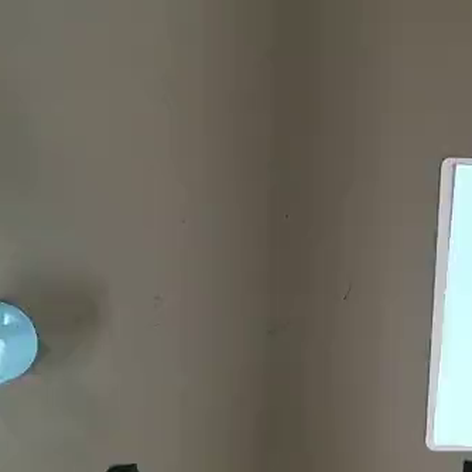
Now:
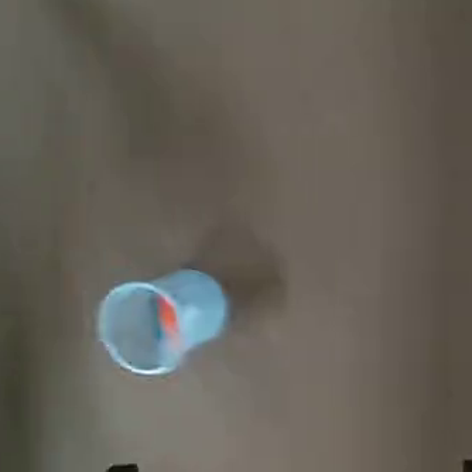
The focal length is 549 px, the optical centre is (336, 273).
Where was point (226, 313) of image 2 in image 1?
[39, 346]
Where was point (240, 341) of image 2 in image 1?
[54, 377]
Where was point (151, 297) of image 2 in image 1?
out of view
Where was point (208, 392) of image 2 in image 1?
[13, 435]
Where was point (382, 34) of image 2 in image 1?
[211, 74]
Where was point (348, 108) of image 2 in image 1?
[176, 141]
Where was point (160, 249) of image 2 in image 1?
out of view
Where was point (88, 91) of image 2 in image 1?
out of view
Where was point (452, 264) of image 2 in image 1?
[276, 297]
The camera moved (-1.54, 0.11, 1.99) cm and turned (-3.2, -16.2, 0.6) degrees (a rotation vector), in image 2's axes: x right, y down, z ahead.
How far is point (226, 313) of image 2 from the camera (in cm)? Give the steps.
Same point in image 1: (39, 346)
Lens distortion: small
With the camera's turn undone = (39, 346) rotated by (3.2, 16.2, -0.6) degrees = (219, 311)
Shift in x = 219 - 226 = -7 px, too small to triangulate
Estimated depth ≈ 59.2 cm
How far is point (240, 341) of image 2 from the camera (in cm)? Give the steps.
Same point in image 1: (54, 377)
Lens distortion: small
With the camera's turn undone = (54, 377) rotated by (3.2, 16.2, -0.6) degrees = (232, 339)
Shift in x = 232 - 240 = -8 px, too small to triangulate
Estimated depth ≈ 60.2 cm
